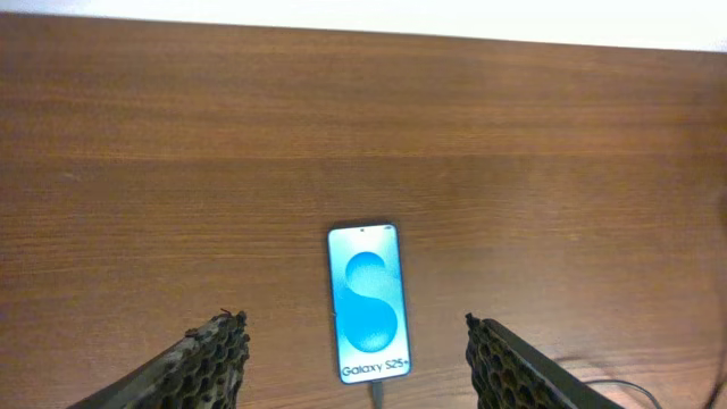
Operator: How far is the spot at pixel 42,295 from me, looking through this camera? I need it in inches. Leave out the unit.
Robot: 13.2
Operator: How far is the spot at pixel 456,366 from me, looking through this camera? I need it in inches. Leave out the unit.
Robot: 15.7
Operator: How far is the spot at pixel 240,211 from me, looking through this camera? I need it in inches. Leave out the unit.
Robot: 14.8
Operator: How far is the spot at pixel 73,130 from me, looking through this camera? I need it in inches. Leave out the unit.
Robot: 14.0
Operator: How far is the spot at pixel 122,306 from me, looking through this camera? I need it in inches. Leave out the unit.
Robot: 13.6
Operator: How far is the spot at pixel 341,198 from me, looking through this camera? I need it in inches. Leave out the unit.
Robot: 15.7
